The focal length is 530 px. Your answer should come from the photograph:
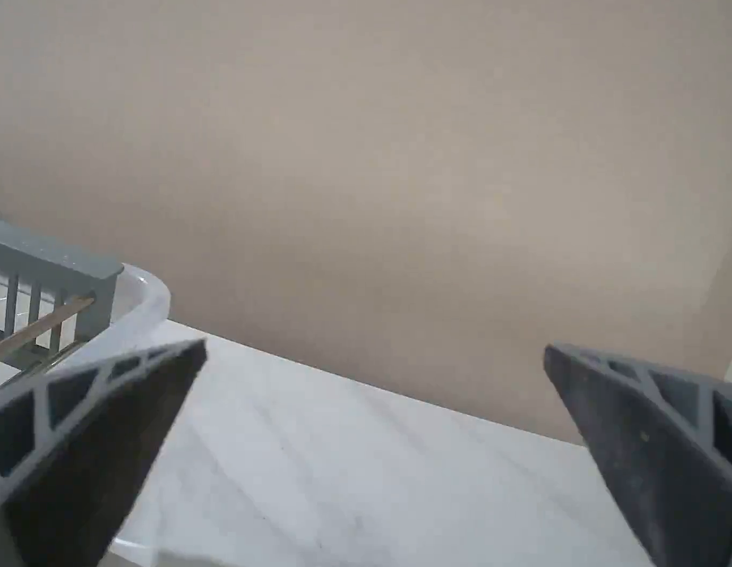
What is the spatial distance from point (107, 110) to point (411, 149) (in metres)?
0.602

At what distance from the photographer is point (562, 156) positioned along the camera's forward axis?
2.988 feet

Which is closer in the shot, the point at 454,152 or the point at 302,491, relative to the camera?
the point at 302,491

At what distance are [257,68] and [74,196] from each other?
468mm

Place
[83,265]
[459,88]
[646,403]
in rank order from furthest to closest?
[459,88]
[83,265]
[646,403]

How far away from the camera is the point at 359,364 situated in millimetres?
1081

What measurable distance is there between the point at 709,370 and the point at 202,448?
969 millimetres

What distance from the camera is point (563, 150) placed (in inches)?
35.69

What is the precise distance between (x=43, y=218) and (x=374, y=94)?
2.423 feet

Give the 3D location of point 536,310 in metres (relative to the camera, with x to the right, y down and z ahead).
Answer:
(0.329, 0.058, 1.006)

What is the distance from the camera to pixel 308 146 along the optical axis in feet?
3.135

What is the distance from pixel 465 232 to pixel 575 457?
1.404 feet

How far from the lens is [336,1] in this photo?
868 millimetres

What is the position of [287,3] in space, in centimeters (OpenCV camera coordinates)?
(-14.6, -50.2, 87.8)

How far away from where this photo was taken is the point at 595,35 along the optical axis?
837 millimetres

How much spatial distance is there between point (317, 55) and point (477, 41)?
292 millimetres

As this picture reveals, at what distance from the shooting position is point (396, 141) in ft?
3.068

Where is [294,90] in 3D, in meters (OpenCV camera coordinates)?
(-0.135, -0.350, 0.926)

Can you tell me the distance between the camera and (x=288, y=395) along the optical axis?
705mm

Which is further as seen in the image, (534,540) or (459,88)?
(459,88)

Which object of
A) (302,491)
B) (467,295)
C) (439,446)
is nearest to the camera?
(302,491)

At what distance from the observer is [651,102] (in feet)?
2.825

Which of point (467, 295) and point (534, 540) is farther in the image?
point (467, 295)
